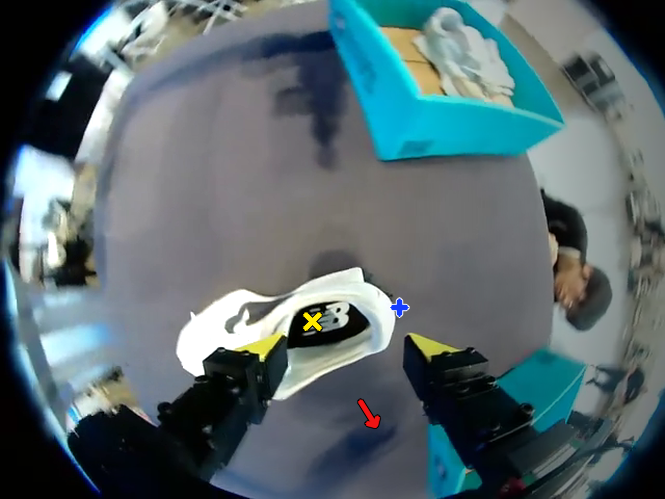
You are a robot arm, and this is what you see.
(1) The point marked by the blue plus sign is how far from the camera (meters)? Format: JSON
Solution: {"estimate_m": 0.281}
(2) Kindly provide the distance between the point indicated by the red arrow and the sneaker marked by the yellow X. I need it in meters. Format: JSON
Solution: {"estimate_m": 0.227}
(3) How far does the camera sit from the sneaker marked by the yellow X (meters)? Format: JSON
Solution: {"estimate_m": 0.234}
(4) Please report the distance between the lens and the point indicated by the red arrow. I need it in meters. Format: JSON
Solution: {"estimate_m": 0.278}
